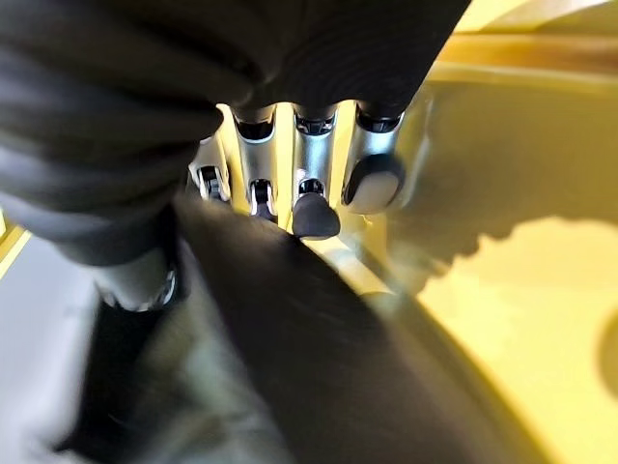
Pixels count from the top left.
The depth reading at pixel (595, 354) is 10 centimetres.
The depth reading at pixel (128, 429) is 7 centimetres.
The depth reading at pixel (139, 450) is 7 centimetres.
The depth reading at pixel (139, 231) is 7 centimetres.
